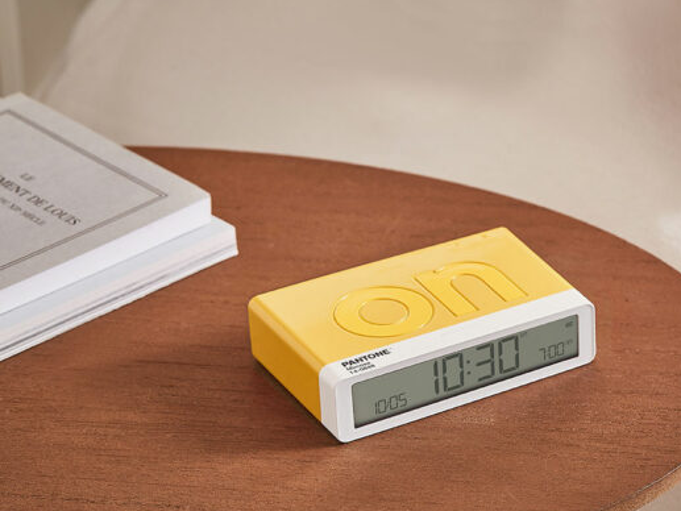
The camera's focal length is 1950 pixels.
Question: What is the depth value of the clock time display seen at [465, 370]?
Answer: Approximately 26.7 in.

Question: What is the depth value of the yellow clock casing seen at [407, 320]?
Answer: Approximately 27.1 in.

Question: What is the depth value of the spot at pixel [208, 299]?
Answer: Approximately 29.1 in.

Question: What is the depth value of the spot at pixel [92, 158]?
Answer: Approximately 30.7 in.

